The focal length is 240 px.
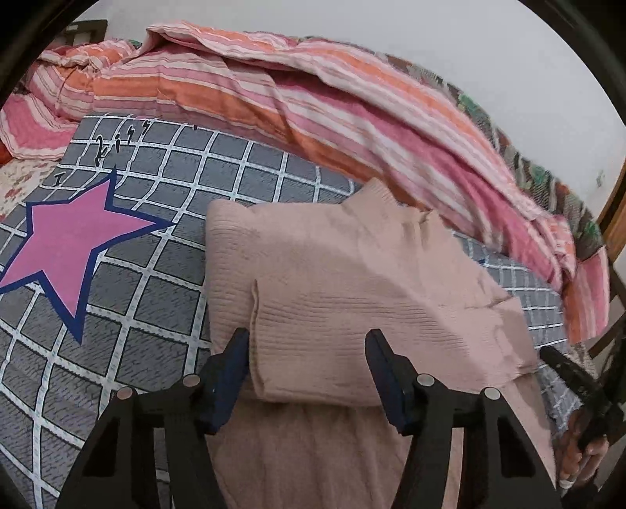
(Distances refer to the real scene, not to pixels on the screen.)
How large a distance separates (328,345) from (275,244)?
65mm

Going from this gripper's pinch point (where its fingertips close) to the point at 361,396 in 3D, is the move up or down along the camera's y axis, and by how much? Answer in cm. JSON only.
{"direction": "down", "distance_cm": 2.2}

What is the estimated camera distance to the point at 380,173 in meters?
0.283

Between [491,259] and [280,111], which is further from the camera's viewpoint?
[491,259]

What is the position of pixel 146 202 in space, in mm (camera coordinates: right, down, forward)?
(-146, -63, 174)

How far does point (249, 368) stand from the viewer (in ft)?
0.315

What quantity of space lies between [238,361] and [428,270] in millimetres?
222

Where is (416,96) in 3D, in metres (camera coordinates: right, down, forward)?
(0.147, -0.242, 0.242)

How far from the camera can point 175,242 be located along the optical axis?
6.26 inches

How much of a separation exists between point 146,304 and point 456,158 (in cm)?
38.1

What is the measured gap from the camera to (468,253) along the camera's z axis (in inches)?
11.74

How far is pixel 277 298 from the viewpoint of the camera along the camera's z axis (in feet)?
0.374

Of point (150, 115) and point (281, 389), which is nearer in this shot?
point (281, 389)

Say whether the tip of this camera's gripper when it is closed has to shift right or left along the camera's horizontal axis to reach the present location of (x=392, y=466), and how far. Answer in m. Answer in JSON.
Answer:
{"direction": "right", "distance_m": 0.044}

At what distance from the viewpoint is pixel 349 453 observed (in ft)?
0.304

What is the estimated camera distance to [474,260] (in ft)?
0.990

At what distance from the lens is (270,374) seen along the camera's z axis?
95 millimetres

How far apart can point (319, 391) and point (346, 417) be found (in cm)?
2.8

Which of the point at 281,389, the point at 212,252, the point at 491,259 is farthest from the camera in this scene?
the point at 491,259

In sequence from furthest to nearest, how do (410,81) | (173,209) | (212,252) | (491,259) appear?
(491,259) > (410,81) > (173,209) > (212,252)

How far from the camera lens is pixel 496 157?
0.300 m

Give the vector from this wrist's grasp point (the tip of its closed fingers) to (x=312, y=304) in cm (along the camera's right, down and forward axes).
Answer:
(0.2, -1.9, -1.3)

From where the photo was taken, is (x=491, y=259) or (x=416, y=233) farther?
(x=491, y=259)

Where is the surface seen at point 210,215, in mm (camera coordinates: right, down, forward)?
(-65, -37, 147)

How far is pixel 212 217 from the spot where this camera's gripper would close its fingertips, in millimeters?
96

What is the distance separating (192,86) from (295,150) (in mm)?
170

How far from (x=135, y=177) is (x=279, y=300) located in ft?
0.692
